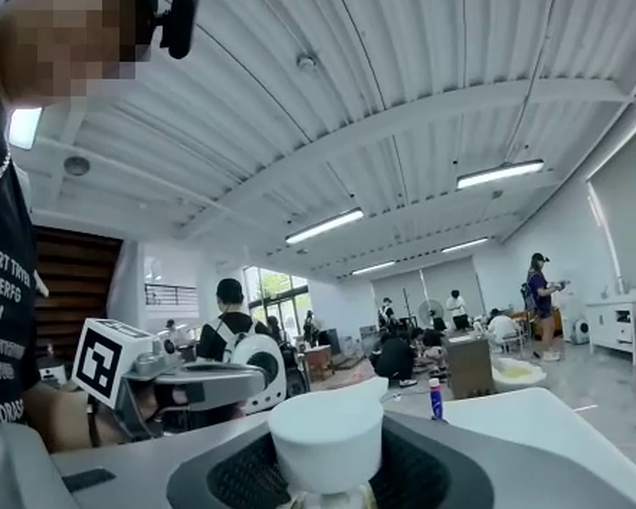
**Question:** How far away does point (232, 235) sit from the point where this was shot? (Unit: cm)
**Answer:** 343.9 cm.

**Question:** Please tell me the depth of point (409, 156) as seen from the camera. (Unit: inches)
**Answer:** 93.6 in.

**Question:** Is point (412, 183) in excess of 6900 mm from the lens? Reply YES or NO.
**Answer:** NO.

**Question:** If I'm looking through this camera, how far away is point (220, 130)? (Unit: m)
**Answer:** 1.729 m.

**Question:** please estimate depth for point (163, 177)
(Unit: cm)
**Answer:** 198.6 cm.

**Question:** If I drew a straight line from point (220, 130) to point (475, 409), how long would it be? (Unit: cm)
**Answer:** 279.5 cm.

